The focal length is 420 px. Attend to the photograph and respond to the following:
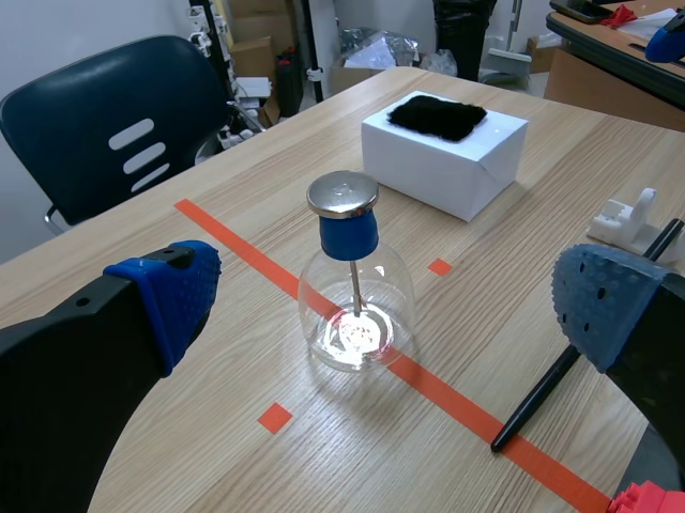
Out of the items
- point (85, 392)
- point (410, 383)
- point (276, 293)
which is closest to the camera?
point (85, 392)

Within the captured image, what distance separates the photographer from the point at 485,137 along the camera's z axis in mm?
449

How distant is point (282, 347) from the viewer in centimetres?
37.3

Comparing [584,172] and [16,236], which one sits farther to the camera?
[16,236]

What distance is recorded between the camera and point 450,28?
2256mm

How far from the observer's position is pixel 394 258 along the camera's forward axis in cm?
31.7

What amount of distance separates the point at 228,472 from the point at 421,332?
19.0 cm

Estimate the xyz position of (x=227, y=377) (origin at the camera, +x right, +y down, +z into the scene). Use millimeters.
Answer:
(-101, 97, 356)

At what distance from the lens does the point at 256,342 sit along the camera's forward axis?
1.244ft

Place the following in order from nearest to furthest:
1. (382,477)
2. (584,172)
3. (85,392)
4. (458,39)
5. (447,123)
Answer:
1. (85,392)
2. (382,477)
3. (447,123)
4. (584,172)
5. (458,39)

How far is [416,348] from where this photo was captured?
1.187 ft

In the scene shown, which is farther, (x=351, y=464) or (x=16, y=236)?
(x=16, y=236)

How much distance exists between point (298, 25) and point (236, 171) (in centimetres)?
217.2

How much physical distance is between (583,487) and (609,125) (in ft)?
1.743

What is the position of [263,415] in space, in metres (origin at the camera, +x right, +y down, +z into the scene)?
(-0.065, 0.119, 0.329)

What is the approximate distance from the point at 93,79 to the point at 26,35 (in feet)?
3.089

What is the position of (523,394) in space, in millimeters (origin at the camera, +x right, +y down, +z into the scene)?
(138, 102, 325)

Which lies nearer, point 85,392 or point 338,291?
point 85,392

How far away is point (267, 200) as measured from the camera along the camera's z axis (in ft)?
1.765

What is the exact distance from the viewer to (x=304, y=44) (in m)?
2.432

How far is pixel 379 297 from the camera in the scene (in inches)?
11.73

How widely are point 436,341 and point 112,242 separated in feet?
1.286

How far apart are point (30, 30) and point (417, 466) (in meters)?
1.811
